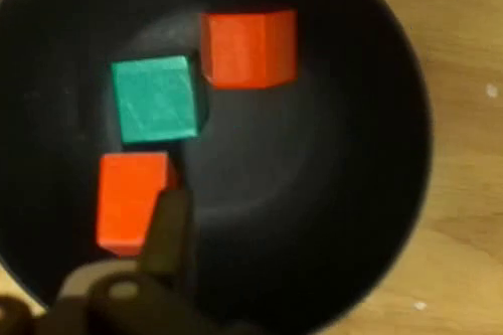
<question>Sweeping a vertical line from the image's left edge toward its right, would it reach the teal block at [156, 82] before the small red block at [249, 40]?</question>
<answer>yes</answer>
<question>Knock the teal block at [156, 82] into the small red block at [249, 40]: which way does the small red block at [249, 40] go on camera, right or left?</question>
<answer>right</answer>
